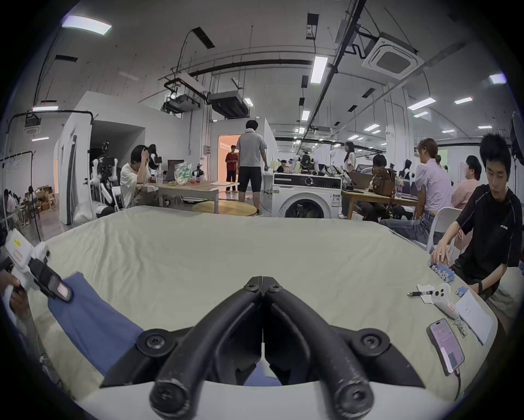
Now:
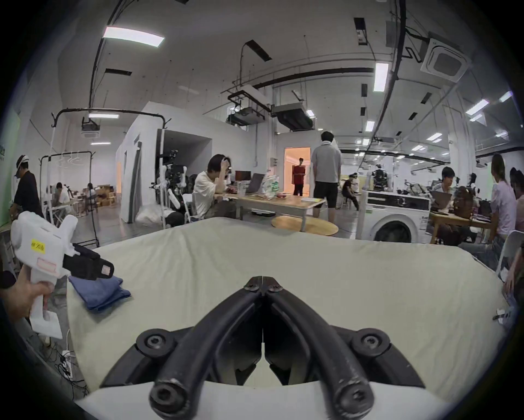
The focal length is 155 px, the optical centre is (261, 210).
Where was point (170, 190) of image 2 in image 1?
[102, 185]
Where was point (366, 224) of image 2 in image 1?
[274, 203]
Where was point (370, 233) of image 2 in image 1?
[279, 211]
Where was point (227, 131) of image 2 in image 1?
[161, 119]
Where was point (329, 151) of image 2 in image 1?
[250, 137]
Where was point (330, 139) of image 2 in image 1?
[254, 127]
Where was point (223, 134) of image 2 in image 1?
[157, 122]
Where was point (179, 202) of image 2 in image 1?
[110, 196]
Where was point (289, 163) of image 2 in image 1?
[223, 151]
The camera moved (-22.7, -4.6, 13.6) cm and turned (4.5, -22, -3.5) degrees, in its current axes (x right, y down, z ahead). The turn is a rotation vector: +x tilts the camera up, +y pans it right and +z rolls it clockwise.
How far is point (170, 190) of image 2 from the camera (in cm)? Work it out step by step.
Match in image 1: (102, 185)
Lens distortion: too large to triangulate
Depth ≈ 256.0 cm
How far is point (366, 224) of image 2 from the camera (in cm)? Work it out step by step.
Match in image 1: (274, 203)
Lens distortion: too large to triangulate
Depth ≈ 103.9 cm
